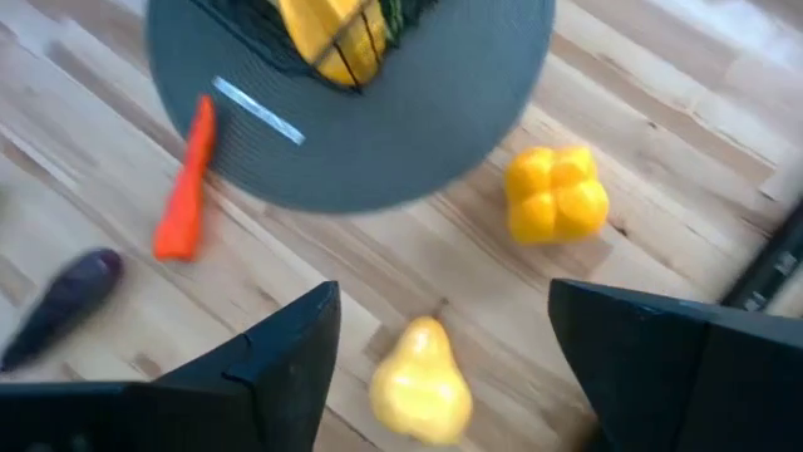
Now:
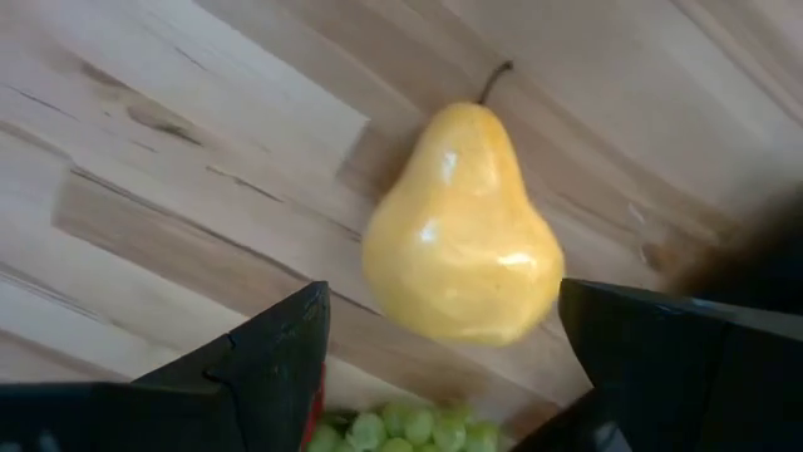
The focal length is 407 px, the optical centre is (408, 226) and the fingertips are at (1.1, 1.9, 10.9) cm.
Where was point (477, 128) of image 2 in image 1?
[426, 325]
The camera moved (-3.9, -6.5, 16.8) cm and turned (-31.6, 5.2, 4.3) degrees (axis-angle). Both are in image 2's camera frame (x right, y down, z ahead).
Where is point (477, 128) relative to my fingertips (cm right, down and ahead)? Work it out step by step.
Match in image 1: (426, 325)
Lens distortion: small
With the camera's turn undone = (426, 325) rotated by (31.6, -5.2, -4.3) degrees = (387, 94)
Parallax in x = 387 - 477 = -90 px
Pixels from centre = 387 - 408 = -21 px
Depth = (focal length * move right - pixels from centre * move ahead) / parallax = (407 * (-3.9) - (-21) * 16.8) / (-90) = (-1587.3 - (-352.8)) / (-90) = -1234.5 / (-90) = 13.7 cm
Right of the camera = (x - centre x) * depth / focal length = (477 - 408) * 13.7 / 407 = 2.3 cm
Down from the camera = (y - centre y) * depth / focal length = (128 - 226) * 13.7 / 407 = -3.3 cm
From the fingertips = (right, down, depth) - fingertips = (2.3, -3.3, 13.7) - (1.1, 1.9, 10.9) = (1.2, -5.2, 2.8) cm
Between the fingers? no
